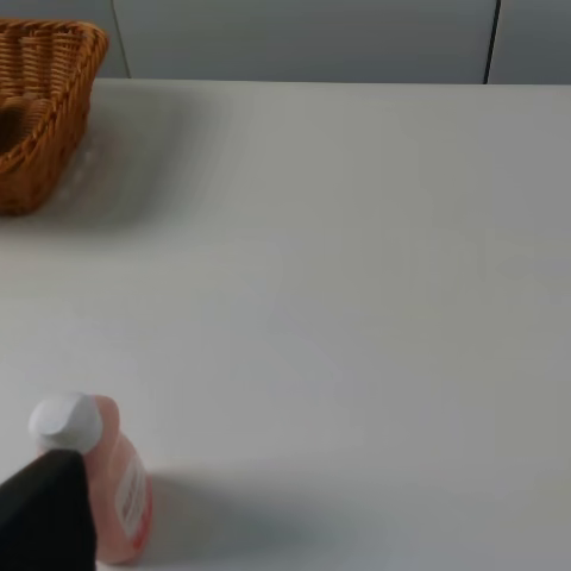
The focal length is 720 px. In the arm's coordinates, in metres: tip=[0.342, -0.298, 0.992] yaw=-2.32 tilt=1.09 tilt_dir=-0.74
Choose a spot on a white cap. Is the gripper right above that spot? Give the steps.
White cap: at (66, 421)
Where the gripper would land: below the image
Gap right in the image ≈ -0.111 m
Gap up in the image ≈ 0.095 m
Image right, in the arm's axes = (cos(yaw), sin(yaw)) = (cos(-2.32), sin(-2.32)) = (-0.681, -0.732)
Image up, in the arm's axes = (-sin(yaw), cos(yaw)) = (0.732, -0.681)
Move = gap right · image right + gap up · image up = -0.111 · (-0.681, -0.732) + 0.095 · (0.732, -0.681) = (0.145, 0.017) m
Target = tip + move = (0.342, -0.298) + (0.145, 0.017) = (0.487, -0.281) m
Length of the move = √(0.145² + 0.017²) = 0.146 m
Lined up (within 0.02 m)? 0.146 ≥ 0.02, so no
